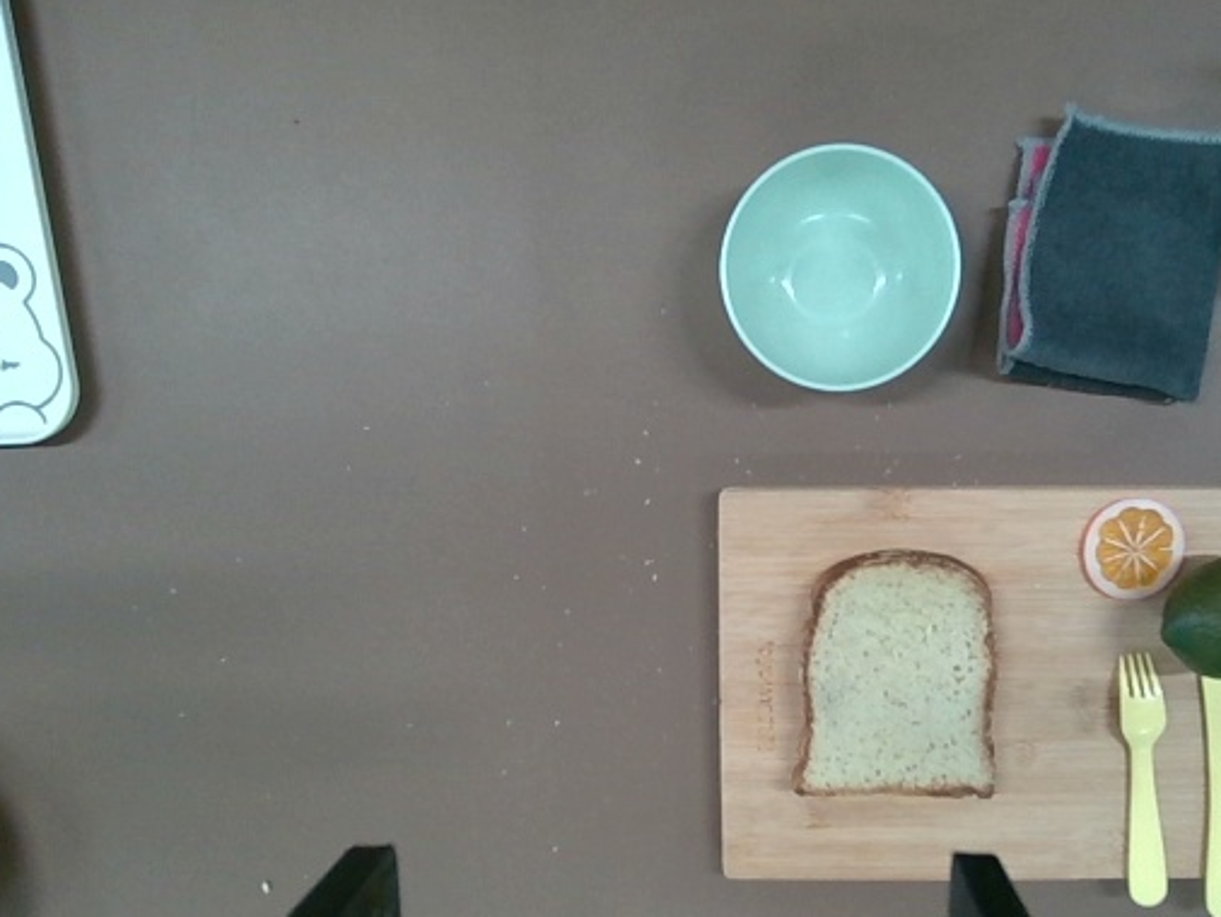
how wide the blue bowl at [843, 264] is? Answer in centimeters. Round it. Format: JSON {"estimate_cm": 12}
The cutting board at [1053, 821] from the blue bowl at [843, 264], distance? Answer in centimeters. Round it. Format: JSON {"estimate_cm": 35}
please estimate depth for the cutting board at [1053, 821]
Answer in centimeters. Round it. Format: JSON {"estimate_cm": 56}
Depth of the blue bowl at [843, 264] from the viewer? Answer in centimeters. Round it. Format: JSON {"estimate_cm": 50}
